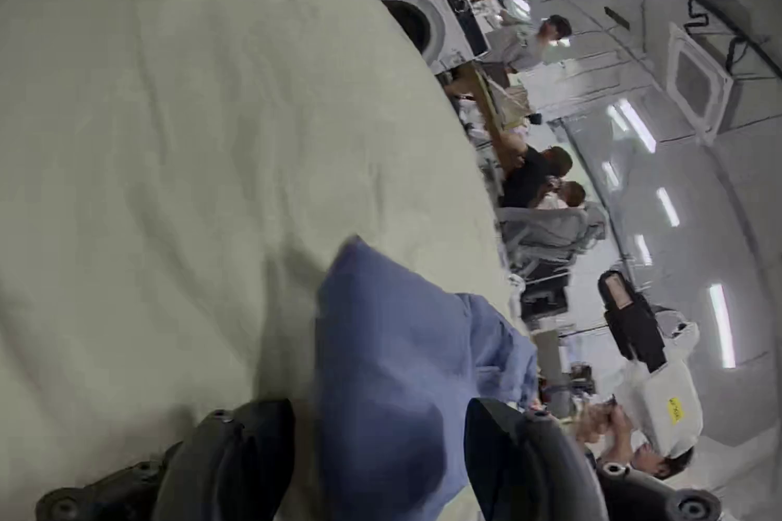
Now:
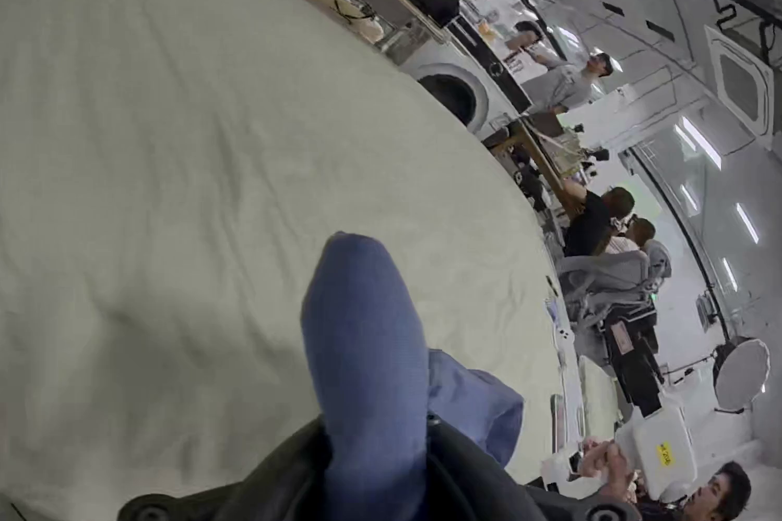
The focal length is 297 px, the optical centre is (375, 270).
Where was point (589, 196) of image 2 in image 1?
[529, 150]
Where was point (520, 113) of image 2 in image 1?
[475, 55]
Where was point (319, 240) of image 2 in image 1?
[309, 91]
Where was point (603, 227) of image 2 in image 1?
[540, 183]
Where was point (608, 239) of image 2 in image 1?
[543, 195]
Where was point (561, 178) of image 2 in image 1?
[503, 130]
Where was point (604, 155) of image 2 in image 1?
[537, 119]
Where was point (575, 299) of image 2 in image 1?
[507, 250]
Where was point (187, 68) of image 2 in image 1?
out of view
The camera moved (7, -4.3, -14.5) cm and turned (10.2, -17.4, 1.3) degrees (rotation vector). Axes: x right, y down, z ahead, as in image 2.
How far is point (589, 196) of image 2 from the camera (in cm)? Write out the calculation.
In image 1: (529, 150)
Lens distortion: too large to triangulate
Estimated depth ≈ 143.7 cm
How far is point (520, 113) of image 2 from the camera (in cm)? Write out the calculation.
In image 1: (475, 55)
Lens distortion: too large to triangulate
Estimated depth ≈ 122.5 cm
